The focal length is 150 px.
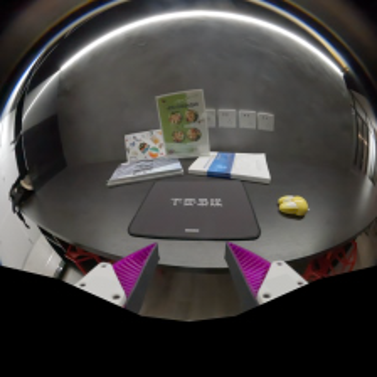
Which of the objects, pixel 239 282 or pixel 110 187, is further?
pixel 110 187

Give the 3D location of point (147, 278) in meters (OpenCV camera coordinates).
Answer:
(-0.035, 0.075, 0.102)

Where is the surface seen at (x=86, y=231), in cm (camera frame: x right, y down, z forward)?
(-26.6, 11.3, 30.2)

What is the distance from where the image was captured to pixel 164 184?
489 mm

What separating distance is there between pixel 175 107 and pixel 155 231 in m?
0.521

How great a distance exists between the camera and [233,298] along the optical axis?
2.854 feet

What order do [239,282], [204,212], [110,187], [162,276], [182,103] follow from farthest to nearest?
1. [162,276]
2. [182,103]
3. [110,187]
4. [204,212]
5. [239,282]

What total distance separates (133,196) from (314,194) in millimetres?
621

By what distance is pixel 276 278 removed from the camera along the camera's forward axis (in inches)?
2.67

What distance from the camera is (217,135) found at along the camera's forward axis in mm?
686

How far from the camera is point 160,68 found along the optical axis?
53.5 cm

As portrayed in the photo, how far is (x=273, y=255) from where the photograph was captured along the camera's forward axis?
0.226 m

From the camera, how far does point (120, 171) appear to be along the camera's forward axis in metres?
0.607

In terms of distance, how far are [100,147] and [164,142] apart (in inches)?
17.93

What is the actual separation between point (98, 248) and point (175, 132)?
0.556 meters

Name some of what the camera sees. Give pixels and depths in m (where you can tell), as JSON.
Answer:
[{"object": "dark table", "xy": [85, 202], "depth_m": 0.419}, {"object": "white-and-blue box", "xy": [229, 164], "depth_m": 0.558}, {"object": "small yellow mouse", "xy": [293, 205], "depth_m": 0.304}, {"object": "upright green-and-white leaflet", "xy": [182, 118], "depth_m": 0.597}, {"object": "flat booklet", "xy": [145, 171]}]

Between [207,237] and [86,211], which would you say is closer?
[207,237]

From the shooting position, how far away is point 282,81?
0.477 metres
